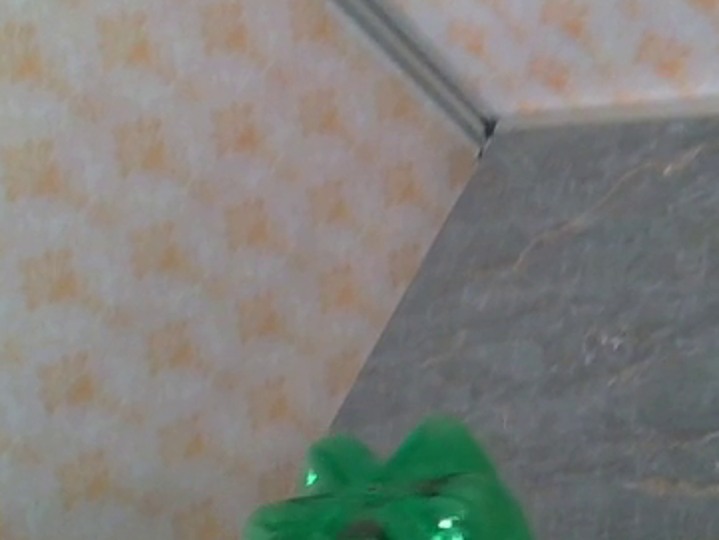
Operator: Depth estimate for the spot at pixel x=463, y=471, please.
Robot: Roughly 16.2 cm
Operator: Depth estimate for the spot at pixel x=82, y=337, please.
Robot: Roughly 73.9 cm
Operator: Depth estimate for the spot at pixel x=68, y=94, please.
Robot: Roughly 72.0 cm
